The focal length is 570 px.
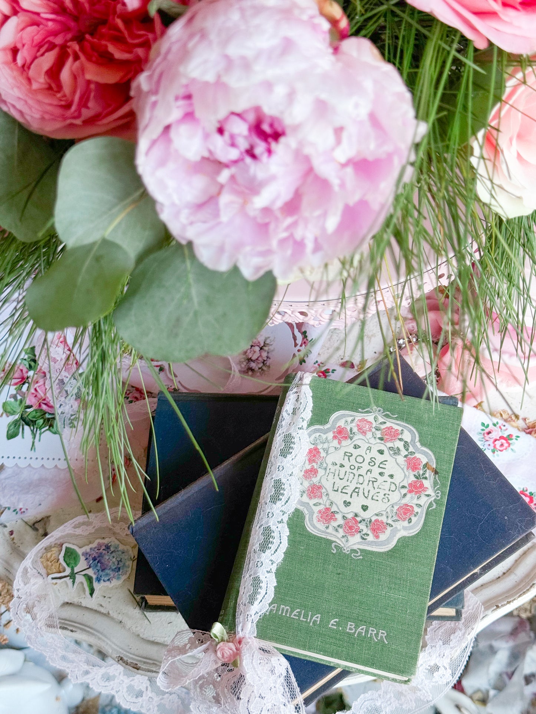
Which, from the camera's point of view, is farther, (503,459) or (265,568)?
(503,459)

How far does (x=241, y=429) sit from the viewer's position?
50 cm

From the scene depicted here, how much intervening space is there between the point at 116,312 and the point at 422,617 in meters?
0.34

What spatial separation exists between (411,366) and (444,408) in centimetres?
5

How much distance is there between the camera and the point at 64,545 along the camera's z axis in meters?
0.52

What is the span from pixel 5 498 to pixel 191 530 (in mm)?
209

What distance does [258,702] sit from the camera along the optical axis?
15.4 inches

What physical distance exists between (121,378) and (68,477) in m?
0.26

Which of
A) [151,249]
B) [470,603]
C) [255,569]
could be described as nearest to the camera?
[151,249]

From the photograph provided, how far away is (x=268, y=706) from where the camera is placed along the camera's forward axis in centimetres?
40

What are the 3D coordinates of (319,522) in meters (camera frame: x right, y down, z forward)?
(0.04, 0.12, 0.43)

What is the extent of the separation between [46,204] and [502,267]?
0.24 meters

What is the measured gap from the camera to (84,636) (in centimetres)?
52

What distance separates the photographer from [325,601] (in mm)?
416

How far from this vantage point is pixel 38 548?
1.66 ft

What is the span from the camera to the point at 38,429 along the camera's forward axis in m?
0.55

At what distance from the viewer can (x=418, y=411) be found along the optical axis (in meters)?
0.45

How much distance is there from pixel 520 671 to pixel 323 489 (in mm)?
307

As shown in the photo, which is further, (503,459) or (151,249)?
(503,459)

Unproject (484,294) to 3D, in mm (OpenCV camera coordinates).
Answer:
(105, -30, 277)

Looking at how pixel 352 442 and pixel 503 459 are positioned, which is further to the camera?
pixel 503 459

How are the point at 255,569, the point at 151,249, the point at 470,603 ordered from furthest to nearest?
1. the point at 470,603
2. the point at 255,569
3. the point at 151,249

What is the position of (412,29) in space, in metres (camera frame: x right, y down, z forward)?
(0.06, -0.13, 0.23)
